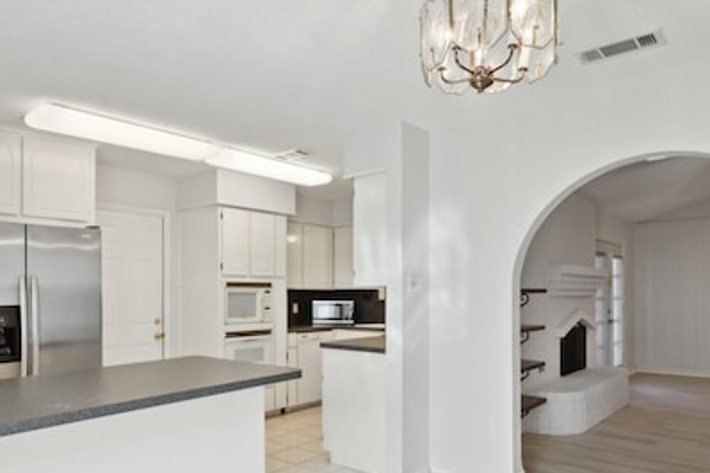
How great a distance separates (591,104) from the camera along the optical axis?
10.9ft

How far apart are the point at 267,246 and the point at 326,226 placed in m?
1.28

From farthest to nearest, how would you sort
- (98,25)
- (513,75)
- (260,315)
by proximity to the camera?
(260,315), (98,25), (513,75)

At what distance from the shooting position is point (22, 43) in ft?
7.76

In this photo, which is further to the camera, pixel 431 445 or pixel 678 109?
pixel 431 445

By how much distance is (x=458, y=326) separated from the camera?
3.71 metres

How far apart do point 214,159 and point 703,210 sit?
751cm

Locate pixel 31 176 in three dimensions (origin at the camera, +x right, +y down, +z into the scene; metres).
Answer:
(-2.17, -0.40, 3.43)

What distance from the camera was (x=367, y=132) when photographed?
3.86 m

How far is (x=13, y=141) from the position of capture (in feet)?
11.1

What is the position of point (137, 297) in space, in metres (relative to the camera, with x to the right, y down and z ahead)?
(-2.00, 0.56, 4.72)

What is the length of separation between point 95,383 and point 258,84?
69.4 inches

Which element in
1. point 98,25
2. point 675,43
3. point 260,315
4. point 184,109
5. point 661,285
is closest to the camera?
point 98,25

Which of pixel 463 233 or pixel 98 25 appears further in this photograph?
pixel 463 233

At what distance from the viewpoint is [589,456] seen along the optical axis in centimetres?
429

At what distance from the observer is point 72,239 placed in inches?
136

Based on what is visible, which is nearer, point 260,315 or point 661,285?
point 260,315

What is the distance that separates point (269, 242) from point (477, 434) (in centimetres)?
272

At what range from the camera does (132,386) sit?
2.17 m

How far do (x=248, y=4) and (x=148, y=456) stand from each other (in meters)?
1.92

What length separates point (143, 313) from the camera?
475 centimetres

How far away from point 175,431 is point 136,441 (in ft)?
0.64

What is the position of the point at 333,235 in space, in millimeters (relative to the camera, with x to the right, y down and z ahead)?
(-281, 7, 6504)
